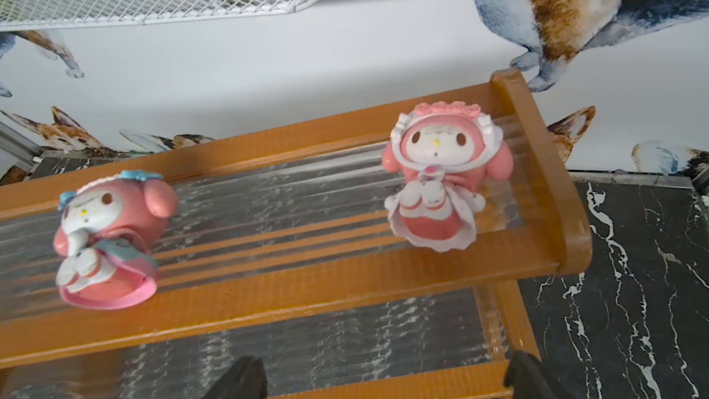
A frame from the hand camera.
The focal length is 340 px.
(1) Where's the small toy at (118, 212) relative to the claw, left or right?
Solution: left
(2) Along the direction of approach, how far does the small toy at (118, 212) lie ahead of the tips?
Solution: 7.3 centimetres
